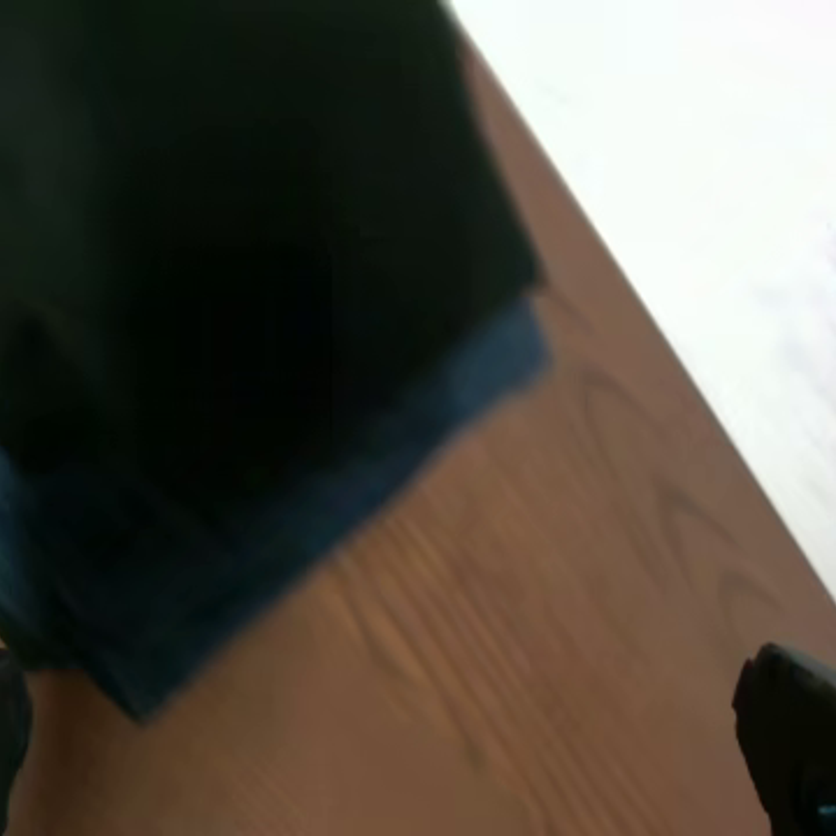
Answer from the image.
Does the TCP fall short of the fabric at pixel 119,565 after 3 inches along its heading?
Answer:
Yes
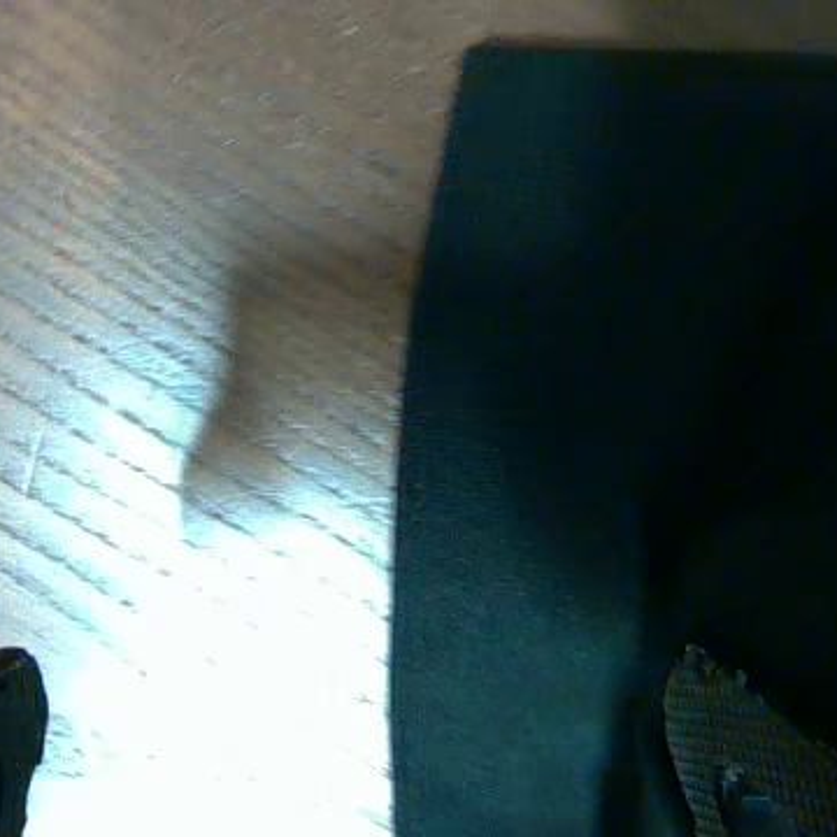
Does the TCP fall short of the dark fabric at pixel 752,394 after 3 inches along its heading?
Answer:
No
